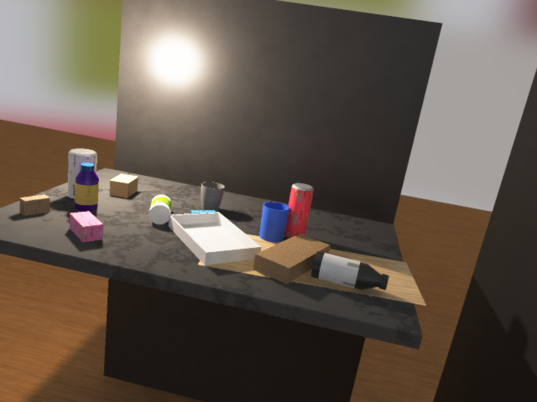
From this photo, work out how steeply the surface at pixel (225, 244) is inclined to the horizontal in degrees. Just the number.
0
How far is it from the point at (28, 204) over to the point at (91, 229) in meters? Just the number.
0.193
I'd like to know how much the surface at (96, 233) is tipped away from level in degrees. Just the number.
90
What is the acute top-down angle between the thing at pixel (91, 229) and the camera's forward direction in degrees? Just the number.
43
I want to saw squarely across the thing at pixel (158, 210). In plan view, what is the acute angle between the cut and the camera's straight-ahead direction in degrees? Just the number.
80
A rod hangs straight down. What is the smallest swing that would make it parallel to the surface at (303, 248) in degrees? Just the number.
90
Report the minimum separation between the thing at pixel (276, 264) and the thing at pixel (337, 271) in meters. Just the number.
0.009
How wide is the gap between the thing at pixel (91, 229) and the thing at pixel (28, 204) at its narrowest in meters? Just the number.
0.106
